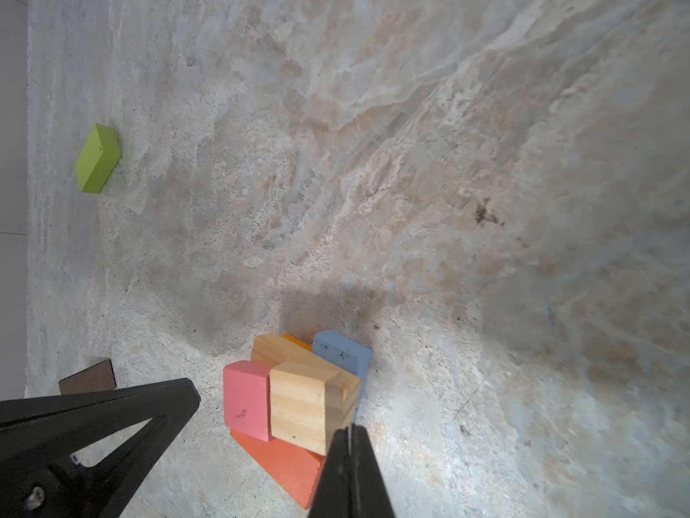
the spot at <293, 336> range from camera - 18 centimeters
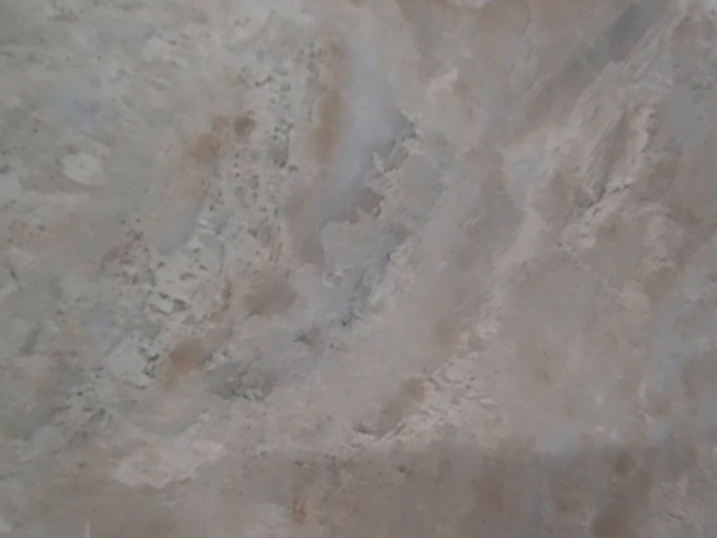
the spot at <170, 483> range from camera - 11 centimeters
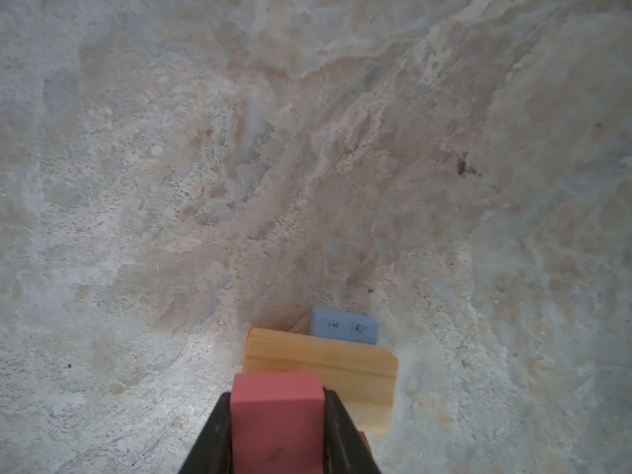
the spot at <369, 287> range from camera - 14 centimeters
